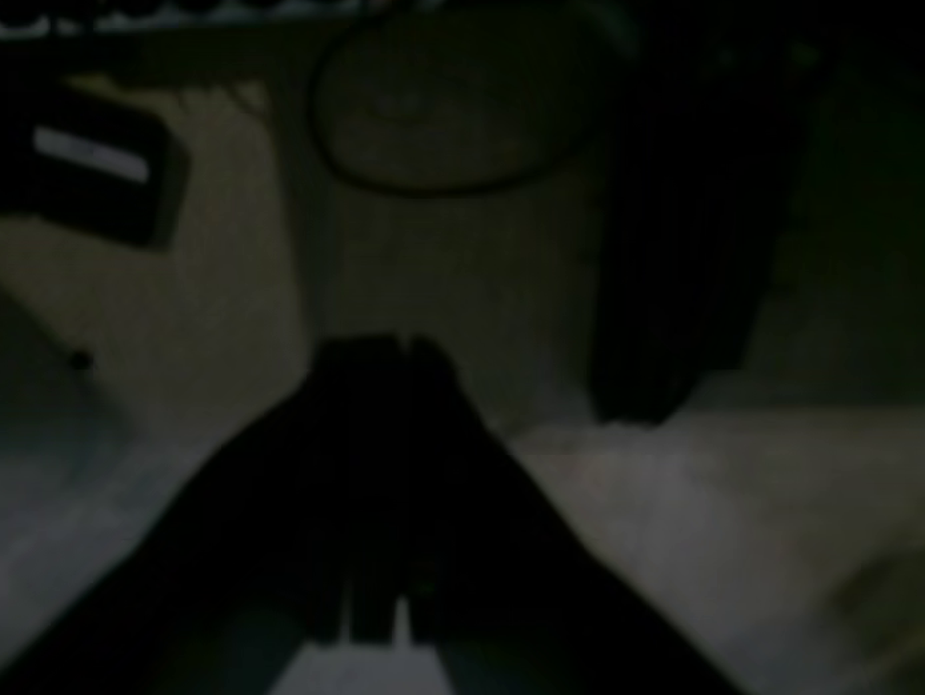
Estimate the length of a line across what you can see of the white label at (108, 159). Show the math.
Actual span ~ 9.3 cm
Edges: (34, 137), (149, 172)
Apparent span = sqrt((149 - 34)**2 + (172 - 137)**2) = 120 px
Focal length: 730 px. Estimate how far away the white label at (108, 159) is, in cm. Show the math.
Depth = focal length * actual span / apparent span = 730 * 9.3 / 120 = 56.6 cm
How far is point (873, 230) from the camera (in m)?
0.64
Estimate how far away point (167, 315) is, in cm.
72.7
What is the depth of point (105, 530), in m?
0.92
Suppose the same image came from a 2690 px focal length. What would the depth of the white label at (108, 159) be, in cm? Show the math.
Depth = focal length * actual span / apparent span = 2690 * 9.3 / 120 = 208.5 cm
